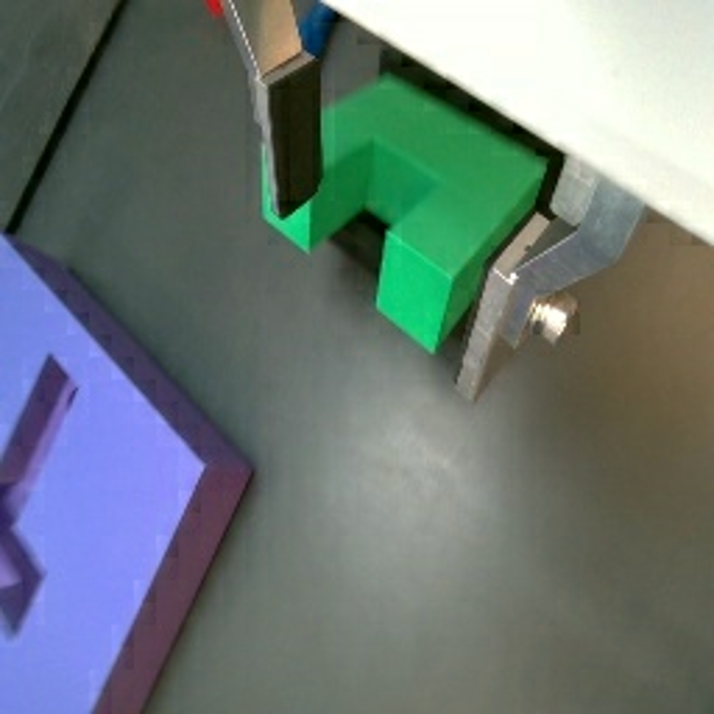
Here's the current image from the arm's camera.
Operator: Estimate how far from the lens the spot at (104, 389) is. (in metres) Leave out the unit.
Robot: 0.258
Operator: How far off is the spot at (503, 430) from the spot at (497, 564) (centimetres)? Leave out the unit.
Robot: 5.2
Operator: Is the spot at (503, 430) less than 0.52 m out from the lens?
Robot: Yep.
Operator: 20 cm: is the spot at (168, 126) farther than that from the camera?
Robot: Yep.
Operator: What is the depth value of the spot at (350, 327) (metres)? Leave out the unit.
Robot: 0.272
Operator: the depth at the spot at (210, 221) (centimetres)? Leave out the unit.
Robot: 31.9
